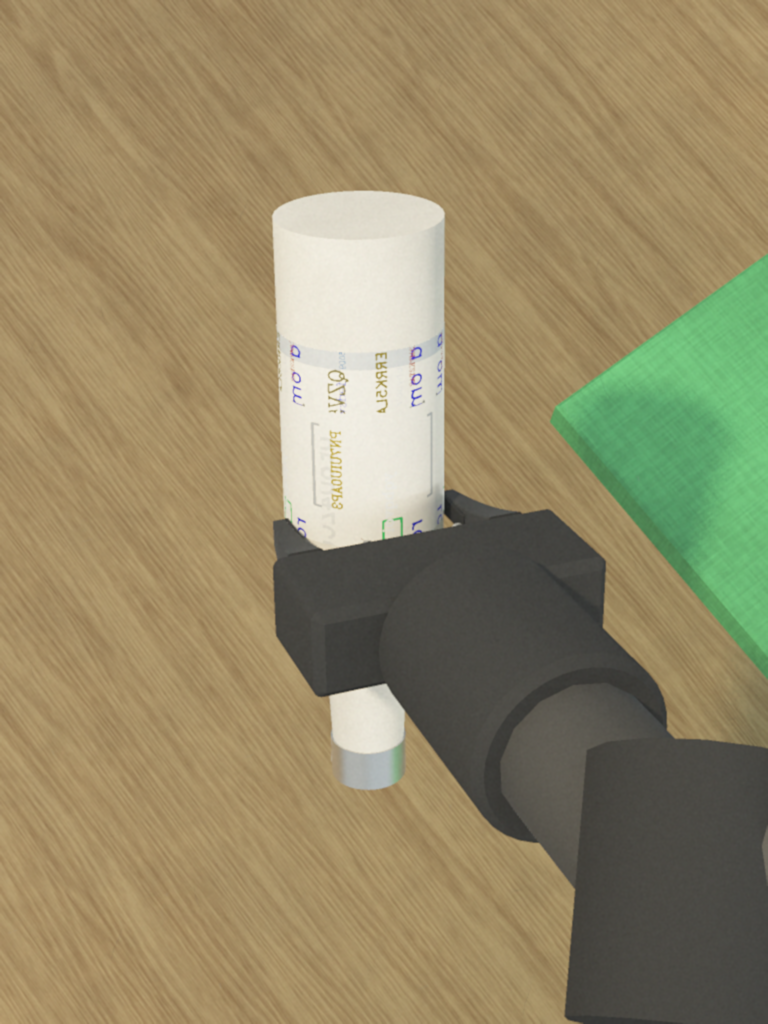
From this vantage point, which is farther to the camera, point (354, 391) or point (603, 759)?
point (354, 391)

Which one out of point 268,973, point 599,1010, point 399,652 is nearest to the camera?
point 599,1010

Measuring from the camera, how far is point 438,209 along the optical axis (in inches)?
24.27

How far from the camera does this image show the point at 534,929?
185.1cm

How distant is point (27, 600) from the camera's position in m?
1.938

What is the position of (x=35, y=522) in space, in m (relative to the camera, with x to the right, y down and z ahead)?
(-0.390, 0.012, 1.967)

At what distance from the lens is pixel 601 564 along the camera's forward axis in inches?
23.31

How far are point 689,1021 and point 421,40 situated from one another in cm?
191.3

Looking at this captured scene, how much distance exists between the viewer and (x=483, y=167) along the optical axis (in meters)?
2.138

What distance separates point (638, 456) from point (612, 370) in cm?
5.8

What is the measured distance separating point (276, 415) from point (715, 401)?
3.285ft

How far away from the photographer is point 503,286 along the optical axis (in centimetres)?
208.8

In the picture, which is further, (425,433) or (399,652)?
(425,433)

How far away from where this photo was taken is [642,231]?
2.120 metres

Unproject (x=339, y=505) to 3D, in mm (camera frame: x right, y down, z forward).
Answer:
(-16, -2, 629)

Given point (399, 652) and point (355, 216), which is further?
point (355, 216)

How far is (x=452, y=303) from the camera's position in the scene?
2078 mm

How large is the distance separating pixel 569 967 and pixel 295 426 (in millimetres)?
245

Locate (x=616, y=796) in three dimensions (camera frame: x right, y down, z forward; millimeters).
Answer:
(59, 72, 445)

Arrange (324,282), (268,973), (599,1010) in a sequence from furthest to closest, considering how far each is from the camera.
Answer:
1. (268,973)
2. (324,282)
3. (599,1010)

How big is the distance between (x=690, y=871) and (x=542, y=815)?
0.063m

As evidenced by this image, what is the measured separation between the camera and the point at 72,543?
6.435ft

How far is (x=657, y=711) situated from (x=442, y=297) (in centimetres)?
17.8
